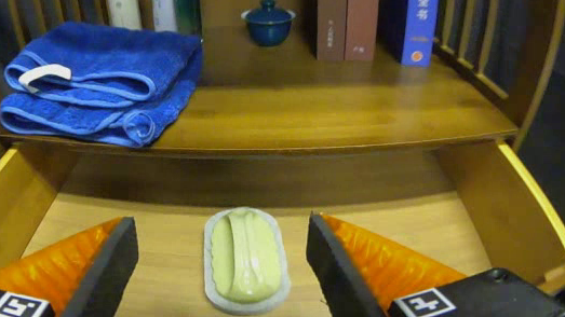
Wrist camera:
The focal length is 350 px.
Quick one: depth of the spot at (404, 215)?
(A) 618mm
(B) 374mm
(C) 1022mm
B
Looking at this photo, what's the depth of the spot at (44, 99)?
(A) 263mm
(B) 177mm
A
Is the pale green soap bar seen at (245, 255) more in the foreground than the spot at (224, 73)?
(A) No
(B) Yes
B
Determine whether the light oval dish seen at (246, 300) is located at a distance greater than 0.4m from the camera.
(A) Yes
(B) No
B
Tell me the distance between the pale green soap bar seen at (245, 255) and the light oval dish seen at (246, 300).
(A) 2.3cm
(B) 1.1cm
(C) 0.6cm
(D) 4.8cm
D
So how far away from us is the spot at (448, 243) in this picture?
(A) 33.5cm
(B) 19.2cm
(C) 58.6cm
A
